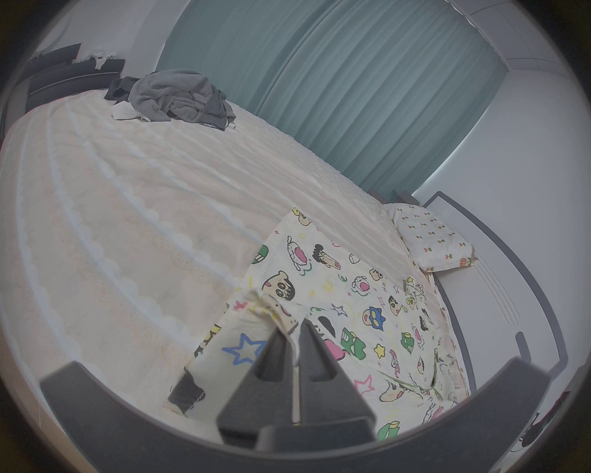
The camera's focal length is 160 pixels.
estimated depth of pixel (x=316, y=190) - 50 cm
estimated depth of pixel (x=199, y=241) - 17 cm
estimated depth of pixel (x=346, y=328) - 19 cm
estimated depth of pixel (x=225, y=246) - 19 cm
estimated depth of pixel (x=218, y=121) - 45 cm
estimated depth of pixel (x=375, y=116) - 107 cm
